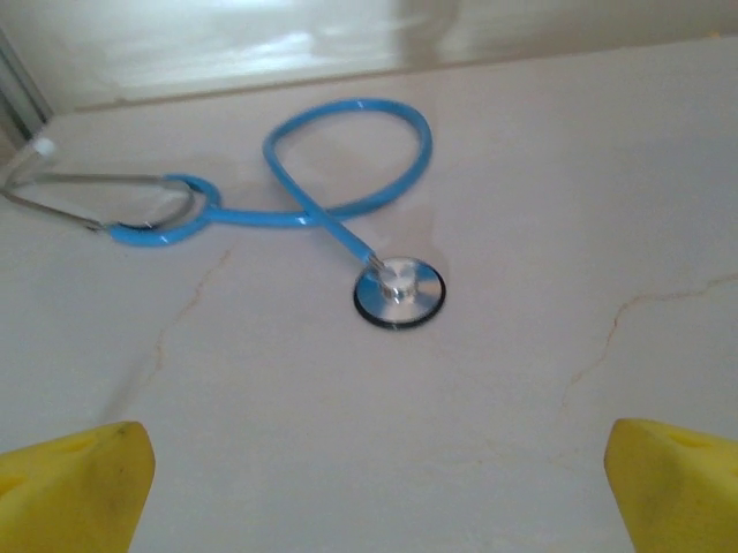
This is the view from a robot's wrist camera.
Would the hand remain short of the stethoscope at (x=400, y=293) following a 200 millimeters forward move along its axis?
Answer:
nope
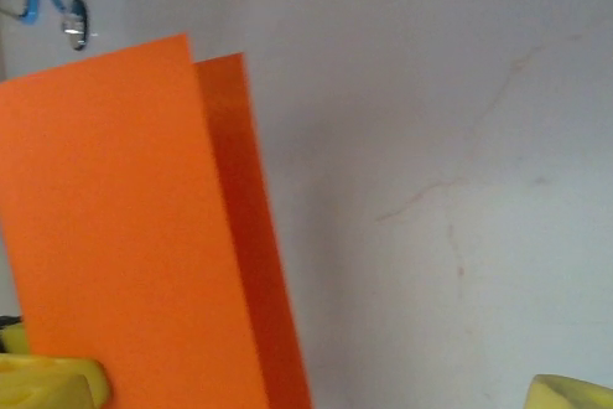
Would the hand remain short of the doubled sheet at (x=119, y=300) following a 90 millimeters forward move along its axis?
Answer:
nope
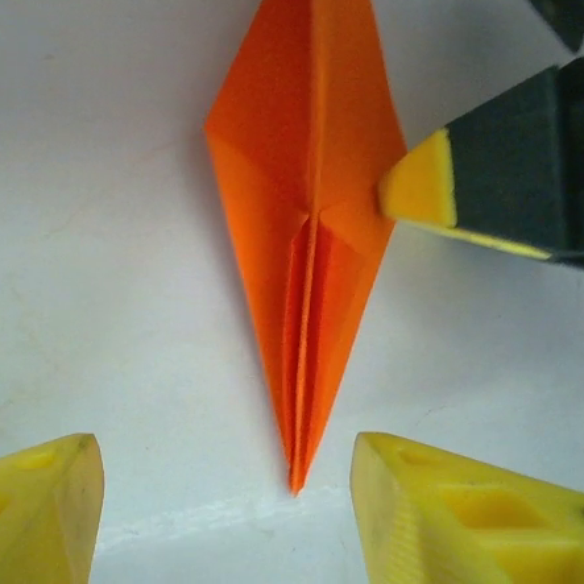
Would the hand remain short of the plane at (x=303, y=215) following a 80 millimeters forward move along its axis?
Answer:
yep
